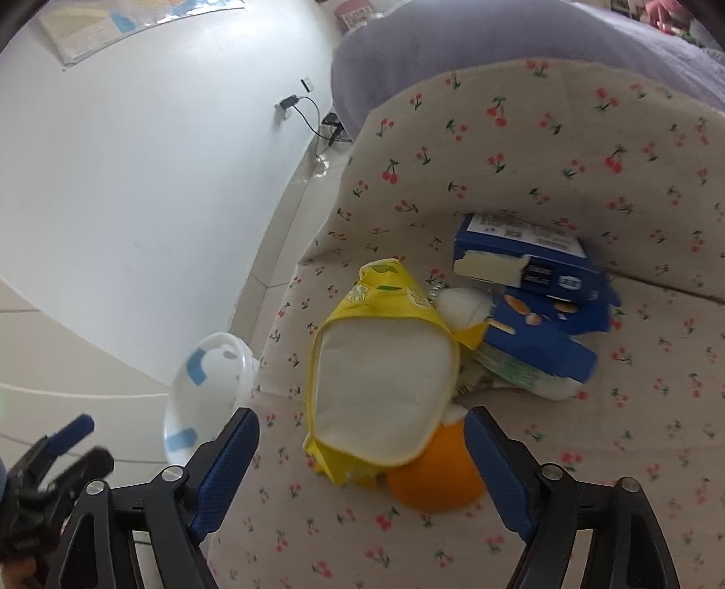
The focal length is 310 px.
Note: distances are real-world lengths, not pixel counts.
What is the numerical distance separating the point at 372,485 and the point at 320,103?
1.71 m

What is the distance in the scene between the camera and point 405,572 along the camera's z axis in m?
0.13

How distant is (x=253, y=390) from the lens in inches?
10.42

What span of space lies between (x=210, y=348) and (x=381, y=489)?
0.989ft

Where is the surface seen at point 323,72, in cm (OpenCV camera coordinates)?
(-23.3, -139.4, 151.4)

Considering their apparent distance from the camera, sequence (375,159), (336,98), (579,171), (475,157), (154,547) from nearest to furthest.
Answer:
(154,547) → (579,171) → (475,157) → (375,159) → (336,98)

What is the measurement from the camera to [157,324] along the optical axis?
552 mm

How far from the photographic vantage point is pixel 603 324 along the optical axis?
0.409ft

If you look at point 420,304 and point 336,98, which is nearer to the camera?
point 420,304

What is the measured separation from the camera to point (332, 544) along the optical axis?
16.0 cm

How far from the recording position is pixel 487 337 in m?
0.15

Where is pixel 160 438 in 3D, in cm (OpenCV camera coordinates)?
(-35.6, 24.0, 40.2)

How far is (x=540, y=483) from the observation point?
6.0cm

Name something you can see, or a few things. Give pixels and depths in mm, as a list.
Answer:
- white wrapper (464,304): 184 mm
- open yellow bag (380,378): 145 mm

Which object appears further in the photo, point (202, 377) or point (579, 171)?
point (202, 377)

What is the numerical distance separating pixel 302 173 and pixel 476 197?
3.695ft

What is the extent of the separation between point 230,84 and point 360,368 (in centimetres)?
112.8

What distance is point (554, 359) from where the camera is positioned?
0.436 ft
